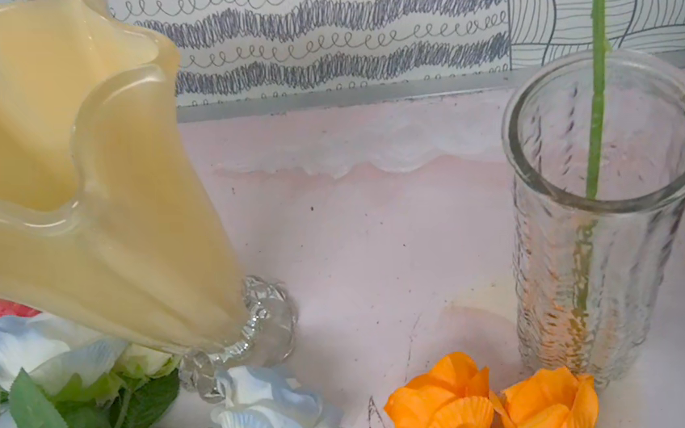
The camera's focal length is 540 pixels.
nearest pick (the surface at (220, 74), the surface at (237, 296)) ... surface at (237, 296)
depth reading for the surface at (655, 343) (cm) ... 32.7
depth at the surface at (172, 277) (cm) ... 29.3
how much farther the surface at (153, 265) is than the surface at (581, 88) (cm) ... 5.8
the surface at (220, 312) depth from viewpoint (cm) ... 35.1
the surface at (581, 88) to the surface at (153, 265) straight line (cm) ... 21.0
